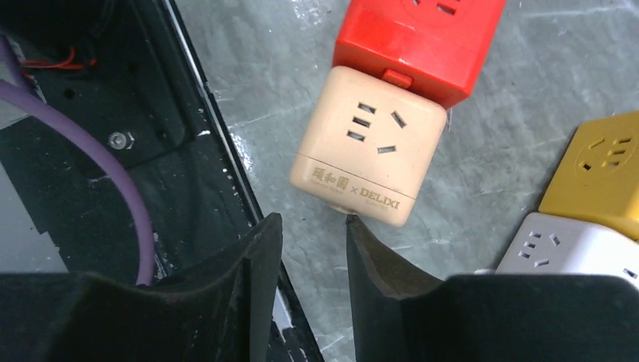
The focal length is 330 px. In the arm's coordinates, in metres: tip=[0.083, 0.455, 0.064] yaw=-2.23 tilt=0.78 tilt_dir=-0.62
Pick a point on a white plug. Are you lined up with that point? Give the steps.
White plug: at (560, 245)
Spot straight below the gripper: (319, 202)
Error right in the image ≈ 0.122 m
Error up in the image ≈ -0.015 m
Image right, in the arm's axes = (cos(yaw), sin(yaw)) = (cos(-2.23), sin(-2.23)) = (-0.612, -0.790)
Image up, in the arm's axes = (-sin(yaw), cos(yaw)) = (0.790, -0.612)
Move = error right · image right + error up · image up = 0.122 · (-0.612, -0.790) + (-0.015) · (0.790, -0.612) = (-0.087, -0.087) m
Goal = tip + move = (0.083, 0.455) + (-0.087, -0.087) = (-0.004, 0.368) m
Length of the move = √((-0.087)² + (-0.087)²) = 0.123 m
Lined up (within 0.02 m)? 0.123 ≥ 0.02, so no
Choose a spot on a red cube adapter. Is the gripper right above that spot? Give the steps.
Red cube adapter: at (416, 41)
Spot straight below the gripper: (319, 202)
Error right in the image ≈ 0.041 m
Error up in the image ≈ 0.074 m
Image right, in the arm's axes = (cos(yaw), sin(yaw)) = (cos(-2.23), sin(-2.23)) = (-0.612, -0.790)
Image up, in the arm's axes = (-sin(yaw), cos(yaw)) = (0.790, -0.612)
Move = error right · image right + error up · image up = 0.041 · (-0.612, -0.790) + 0.074 · (0.790, -0.612) = (0.033, -0.078) m
Goal = tip + move = (0.083, 0.455) + (0.033, -0.078) = (0.116, 0.377) m
Length of the move = √(0.033² + (-0.078)²) = 0.085 m
Lined up (within 0.02 m)? 0.085 ≥ 0.02, so no
